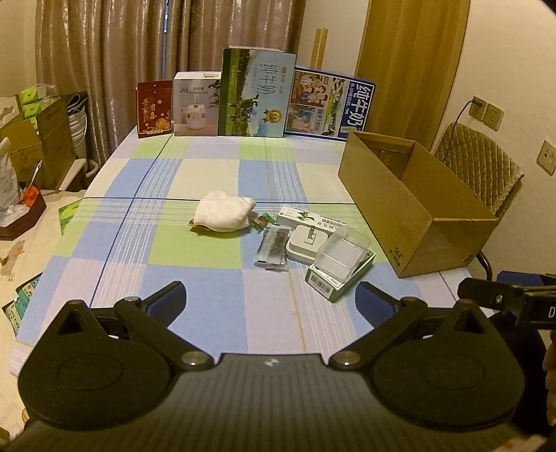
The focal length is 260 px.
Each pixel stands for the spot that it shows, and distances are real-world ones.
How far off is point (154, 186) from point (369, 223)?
1.505 ft

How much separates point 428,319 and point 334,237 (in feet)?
1.117

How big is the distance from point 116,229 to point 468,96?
128.4 cm

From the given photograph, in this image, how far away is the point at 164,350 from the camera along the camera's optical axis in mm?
61

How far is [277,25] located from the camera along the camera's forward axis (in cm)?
126.5

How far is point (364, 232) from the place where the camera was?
49.0cm

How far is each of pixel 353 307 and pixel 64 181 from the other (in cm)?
139.0

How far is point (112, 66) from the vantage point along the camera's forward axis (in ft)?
3.837

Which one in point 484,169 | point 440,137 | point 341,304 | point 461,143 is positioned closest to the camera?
point 341,304

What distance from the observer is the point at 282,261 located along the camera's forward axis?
15.27 inches

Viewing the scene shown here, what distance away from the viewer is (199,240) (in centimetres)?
41.9

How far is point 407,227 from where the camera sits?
38.0cm

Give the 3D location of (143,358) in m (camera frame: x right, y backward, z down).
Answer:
(-0.033, -0.055, 0.036)

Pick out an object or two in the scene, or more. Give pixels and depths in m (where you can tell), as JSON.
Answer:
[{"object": "clear plastic lid", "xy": [341, 268]}, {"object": "white boxy charger stand", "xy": [306, 243], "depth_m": 0.407}]

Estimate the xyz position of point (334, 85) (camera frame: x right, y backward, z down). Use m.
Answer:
(0.197, -0.720, -0.426)

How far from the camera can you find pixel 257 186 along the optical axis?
566mm

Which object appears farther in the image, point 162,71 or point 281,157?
point 162,71

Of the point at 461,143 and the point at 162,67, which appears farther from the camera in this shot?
the point at 162,67
